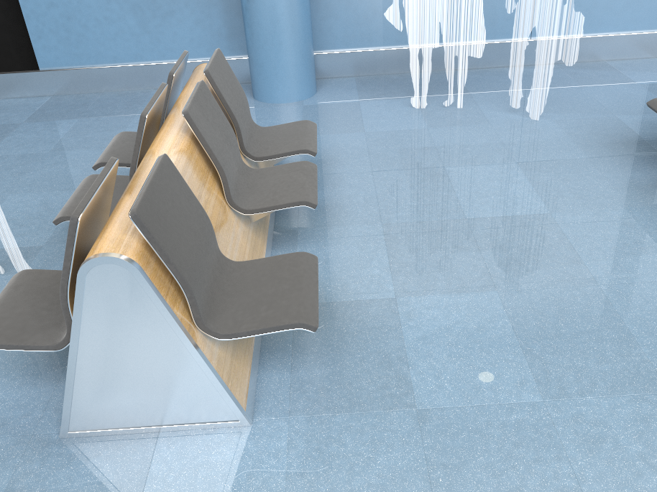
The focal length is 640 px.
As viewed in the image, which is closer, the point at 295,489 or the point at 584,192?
the point at 295,489

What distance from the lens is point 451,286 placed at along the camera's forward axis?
312 cm

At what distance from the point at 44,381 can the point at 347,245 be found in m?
1.64

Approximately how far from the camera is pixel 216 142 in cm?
307

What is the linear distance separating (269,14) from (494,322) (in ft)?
11.6

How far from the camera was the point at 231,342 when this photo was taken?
100 inches

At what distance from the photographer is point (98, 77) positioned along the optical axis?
623cm

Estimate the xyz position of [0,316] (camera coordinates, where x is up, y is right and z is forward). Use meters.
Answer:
(-0.27, -1.24, 2.44)

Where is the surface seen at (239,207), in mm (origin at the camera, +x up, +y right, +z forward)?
(186, -433, 3125)

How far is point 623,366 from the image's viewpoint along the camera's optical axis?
256cm

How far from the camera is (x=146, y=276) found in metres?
2.08

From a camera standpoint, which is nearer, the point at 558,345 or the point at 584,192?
the point at 558,345

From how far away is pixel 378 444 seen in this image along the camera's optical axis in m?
2.30

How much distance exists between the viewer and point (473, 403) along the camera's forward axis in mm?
2444

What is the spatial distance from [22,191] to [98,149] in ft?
2.52

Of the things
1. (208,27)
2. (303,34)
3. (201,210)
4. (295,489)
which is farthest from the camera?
(208,27)

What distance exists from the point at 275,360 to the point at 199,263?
0.63m

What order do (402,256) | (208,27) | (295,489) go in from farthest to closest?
(208,27) → (402,256) → (295,489)

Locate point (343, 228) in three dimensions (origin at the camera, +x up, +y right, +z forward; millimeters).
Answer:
(99, 86, 3686)

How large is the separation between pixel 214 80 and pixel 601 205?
2335 millimetres

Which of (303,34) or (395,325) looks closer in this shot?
(395,325)

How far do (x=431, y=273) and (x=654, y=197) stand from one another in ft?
5.18

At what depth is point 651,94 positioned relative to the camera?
5317mm
